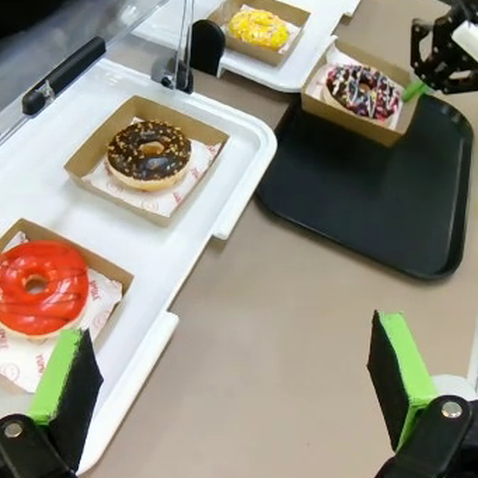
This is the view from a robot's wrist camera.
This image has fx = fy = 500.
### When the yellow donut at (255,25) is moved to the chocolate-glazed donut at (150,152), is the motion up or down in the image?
down

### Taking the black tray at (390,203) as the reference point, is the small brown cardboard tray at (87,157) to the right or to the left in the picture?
left

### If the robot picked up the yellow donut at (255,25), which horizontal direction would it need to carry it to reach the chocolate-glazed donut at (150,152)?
left

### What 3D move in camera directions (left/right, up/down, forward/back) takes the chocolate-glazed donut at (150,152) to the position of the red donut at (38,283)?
left by 0.085 m, down by 0.124 m, back by 0.119 m

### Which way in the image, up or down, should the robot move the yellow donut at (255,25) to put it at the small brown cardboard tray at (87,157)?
down

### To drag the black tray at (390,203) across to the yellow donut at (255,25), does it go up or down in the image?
up

